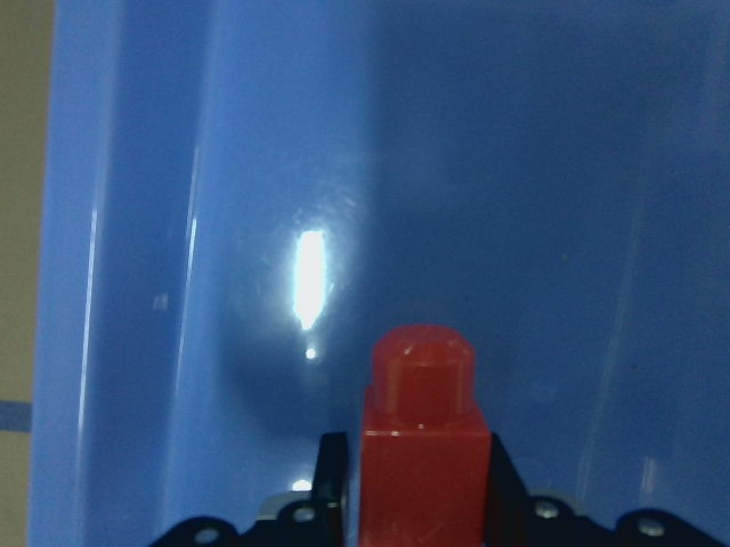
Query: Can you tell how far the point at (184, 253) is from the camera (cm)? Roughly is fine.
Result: 15 cm.
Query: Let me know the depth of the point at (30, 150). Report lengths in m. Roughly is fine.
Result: The point at (30, 150) sits about 0.15 m away.
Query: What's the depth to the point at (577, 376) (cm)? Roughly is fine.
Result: Estimated at 15 cm.
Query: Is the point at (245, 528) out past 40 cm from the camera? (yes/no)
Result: No
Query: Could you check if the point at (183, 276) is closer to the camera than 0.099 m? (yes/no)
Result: No
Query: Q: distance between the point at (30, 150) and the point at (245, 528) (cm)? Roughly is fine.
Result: approx 13 cm
